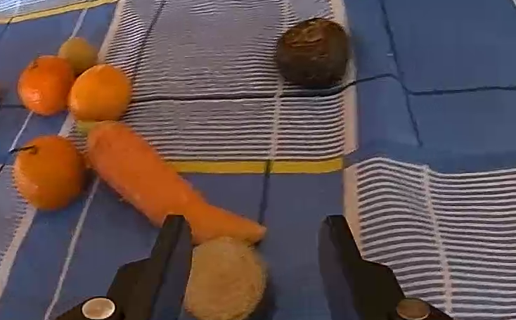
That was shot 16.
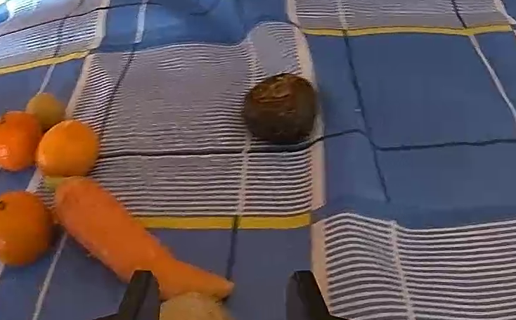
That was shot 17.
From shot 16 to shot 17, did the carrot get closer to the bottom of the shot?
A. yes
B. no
A

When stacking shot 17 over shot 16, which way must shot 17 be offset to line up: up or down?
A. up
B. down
A

